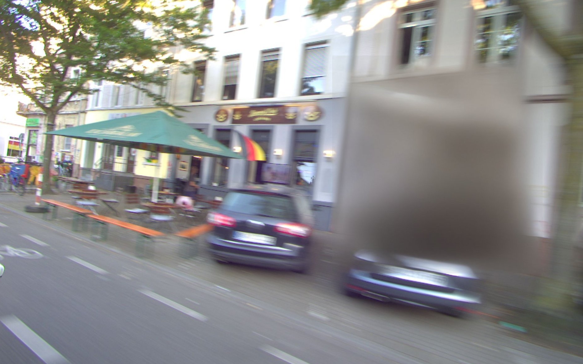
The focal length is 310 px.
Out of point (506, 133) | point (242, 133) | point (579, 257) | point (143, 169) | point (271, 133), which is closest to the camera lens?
point (579, 257)

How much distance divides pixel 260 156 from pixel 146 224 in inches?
172

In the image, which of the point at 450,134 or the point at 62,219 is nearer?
the point at 62,219

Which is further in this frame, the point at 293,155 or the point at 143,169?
the point at 143,169

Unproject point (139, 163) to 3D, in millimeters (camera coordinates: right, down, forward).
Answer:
(-8435, -1000, 16978)

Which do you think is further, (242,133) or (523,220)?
(242,133)

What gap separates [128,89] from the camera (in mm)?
18021

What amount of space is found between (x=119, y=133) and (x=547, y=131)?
10894 millimetres

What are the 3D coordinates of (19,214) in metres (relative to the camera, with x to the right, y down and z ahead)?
(-6.75, 0.78, 7.58)

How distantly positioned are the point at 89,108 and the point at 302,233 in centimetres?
2100

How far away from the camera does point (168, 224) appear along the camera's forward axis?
331 inches

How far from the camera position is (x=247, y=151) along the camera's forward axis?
424 inches

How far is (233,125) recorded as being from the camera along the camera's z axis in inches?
531

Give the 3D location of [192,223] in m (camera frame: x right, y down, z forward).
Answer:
(-2.95, 1.19, 9.10)

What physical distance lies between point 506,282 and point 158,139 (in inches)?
324

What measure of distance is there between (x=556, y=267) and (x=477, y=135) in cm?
612

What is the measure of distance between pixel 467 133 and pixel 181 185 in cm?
1238

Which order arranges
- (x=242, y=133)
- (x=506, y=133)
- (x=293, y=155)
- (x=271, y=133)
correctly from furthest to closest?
(x=271, y=133), (x=293, y=155), (x=242, y=133), (x=506, y=133)

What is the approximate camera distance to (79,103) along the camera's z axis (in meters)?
20.8

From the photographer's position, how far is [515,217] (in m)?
8.11

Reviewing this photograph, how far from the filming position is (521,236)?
798cm

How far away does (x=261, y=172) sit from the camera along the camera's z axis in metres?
17.8

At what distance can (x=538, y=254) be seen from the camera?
7.78m
